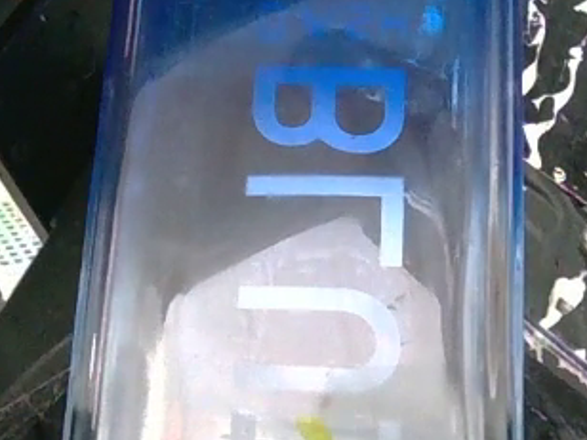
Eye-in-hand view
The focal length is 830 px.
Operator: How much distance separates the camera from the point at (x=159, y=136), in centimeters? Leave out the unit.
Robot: 11.3
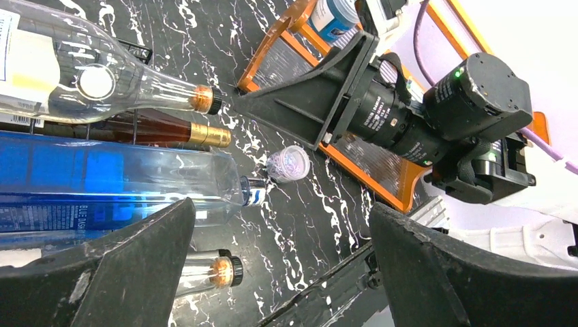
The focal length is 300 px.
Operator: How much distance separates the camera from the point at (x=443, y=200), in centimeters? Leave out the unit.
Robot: 86.7
